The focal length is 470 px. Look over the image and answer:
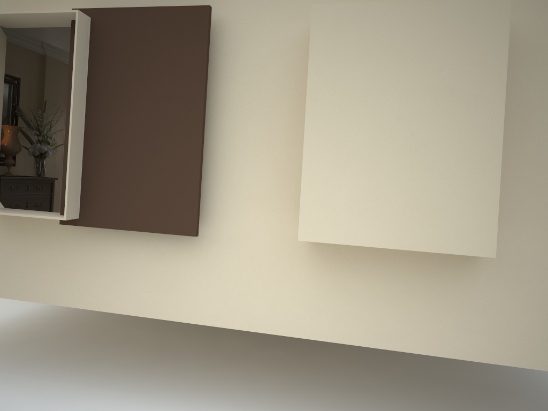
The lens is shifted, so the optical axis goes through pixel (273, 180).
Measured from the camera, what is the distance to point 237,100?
10.2 feet

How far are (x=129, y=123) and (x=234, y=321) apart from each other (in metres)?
1.47

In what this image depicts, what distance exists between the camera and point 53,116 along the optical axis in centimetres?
583

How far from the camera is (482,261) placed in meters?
2.75

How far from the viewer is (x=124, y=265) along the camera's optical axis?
3.26 meters

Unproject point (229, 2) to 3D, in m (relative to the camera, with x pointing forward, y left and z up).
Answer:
(3.11, 0.29, 1.17)

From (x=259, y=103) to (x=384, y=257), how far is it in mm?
1244

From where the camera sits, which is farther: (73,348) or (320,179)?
(73,348)

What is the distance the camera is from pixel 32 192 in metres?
5.04

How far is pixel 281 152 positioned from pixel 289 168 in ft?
0.37

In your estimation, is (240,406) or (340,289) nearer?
(340,289)

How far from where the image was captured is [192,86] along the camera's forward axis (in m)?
3.03

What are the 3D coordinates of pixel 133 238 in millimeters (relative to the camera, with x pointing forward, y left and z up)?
(3249, 963, -400)

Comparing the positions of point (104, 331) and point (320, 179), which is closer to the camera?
point (320, 179)

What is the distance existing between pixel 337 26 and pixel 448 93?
2.36ft

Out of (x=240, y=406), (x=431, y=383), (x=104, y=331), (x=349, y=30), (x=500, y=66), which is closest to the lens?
(x=500, y=66)

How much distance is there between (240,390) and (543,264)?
2439 millimetres

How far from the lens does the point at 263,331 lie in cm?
304

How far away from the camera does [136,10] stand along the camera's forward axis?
10.2 feet

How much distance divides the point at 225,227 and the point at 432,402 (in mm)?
2265

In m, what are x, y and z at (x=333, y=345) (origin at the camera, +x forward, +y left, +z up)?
(4.97, -0.62, -1.74)

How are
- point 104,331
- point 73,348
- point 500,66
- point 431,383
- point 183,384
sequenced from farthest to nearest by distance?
point 104,331, point 73,348, point 431,383, point 183,384, point 500,66

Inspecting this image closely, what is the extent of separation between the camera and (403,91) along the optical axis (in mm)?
2594
